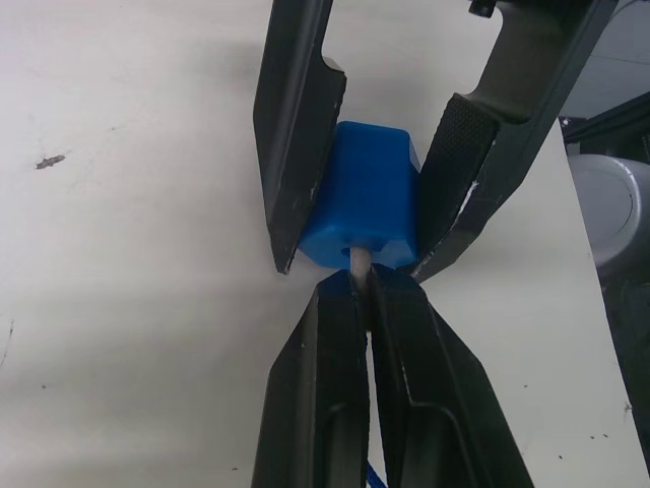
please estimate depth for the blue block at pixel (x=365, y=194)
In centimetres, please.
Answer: The camera is 8.7cm from the blue block at pixel (x=365, y=194).
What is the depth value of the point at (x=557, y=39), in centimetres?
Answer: I'd say 7.0cm.
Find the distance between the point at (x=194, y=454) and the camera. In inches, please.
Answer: Somewhere near 3.4in.
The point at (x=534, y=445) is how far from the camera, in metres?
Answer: About 0.101m from the camera.
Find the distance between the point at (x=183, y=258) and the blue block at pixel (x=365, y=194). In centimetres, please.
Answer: Roughly 4.9cm in a straight line.
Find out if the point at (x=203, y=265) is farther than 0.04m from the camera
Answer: yep
